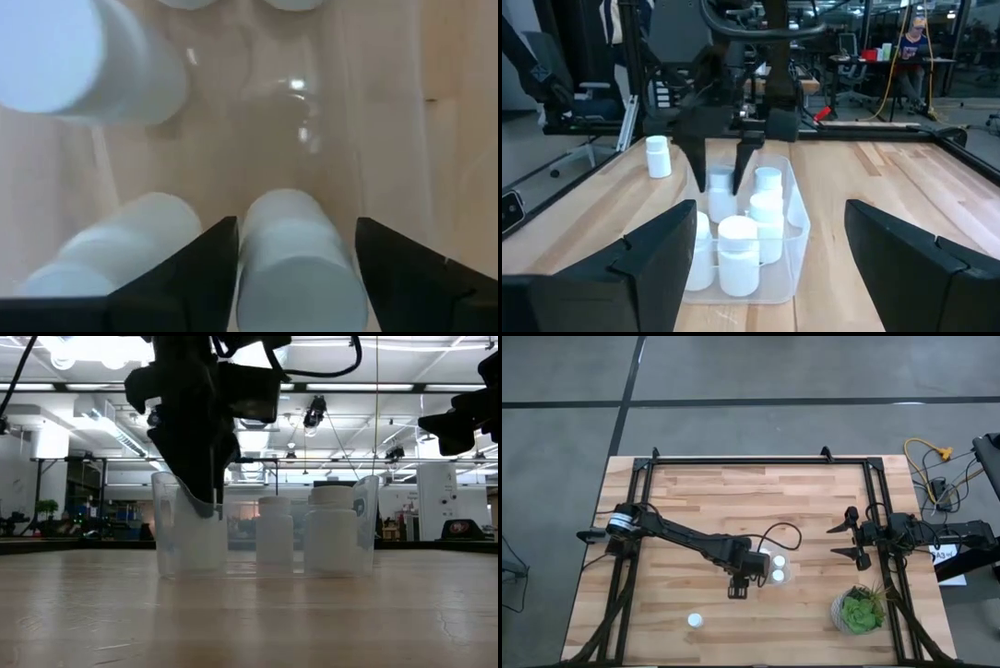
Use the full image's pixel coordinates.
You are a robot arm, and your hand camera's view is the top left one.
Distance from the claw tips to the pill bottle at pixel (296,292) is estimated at 0.023 m.
